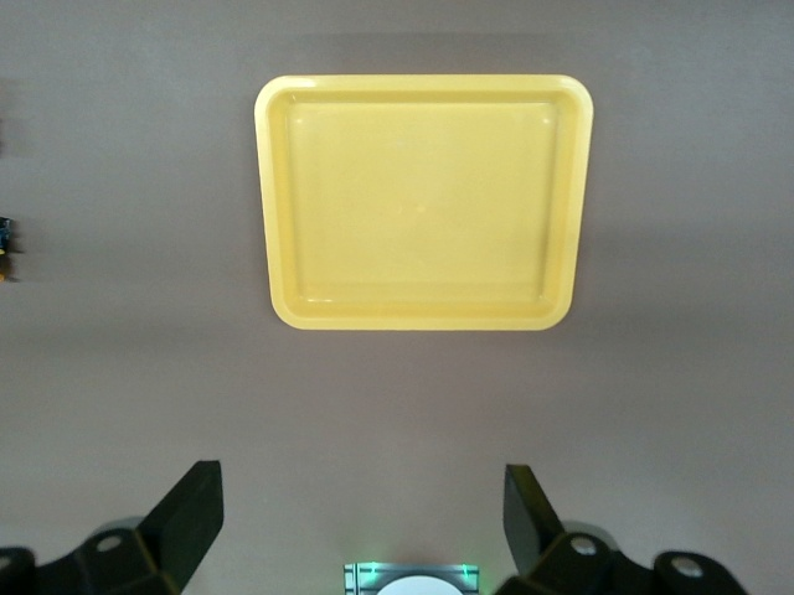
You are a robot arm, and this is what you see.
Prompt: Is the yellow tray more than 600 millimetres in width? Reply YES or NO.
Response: NO

